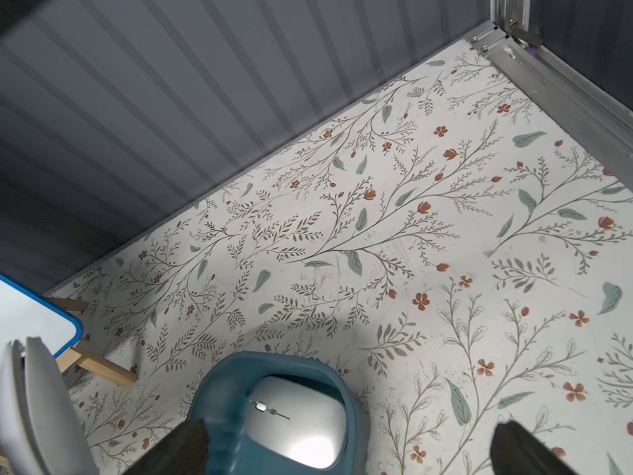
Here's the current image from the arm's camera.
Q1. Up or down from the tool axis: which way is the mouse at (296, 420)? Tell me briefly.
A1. It's down in the gripper's frame.

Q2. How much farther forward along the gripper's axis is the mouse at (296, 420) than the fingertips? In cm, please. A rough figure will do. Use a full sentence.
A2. Moving straight along its axis, the tool tip reaches the level of the mouse at (296, 420) after 13cm.

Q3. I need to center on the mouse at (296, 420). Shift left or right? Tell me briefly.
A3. Measured against the claw, the mouse at (296, 420) lies left.

